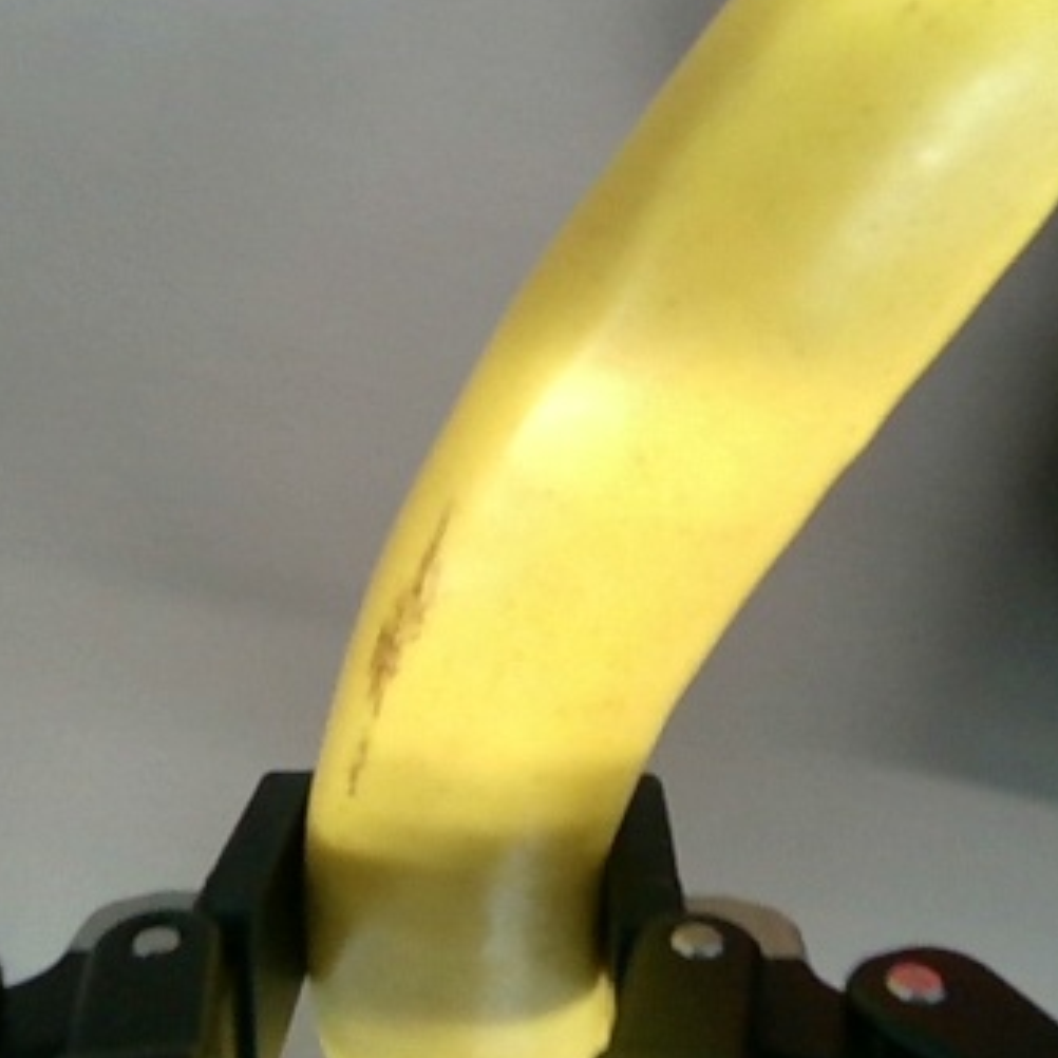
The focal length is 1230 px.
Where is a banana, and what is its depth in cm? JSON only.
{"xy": [907, 87], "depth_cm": 10.9}
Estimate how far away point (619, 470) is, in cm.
12.0
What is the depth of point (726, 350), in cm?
11.6
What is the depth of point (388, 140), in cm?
34.4
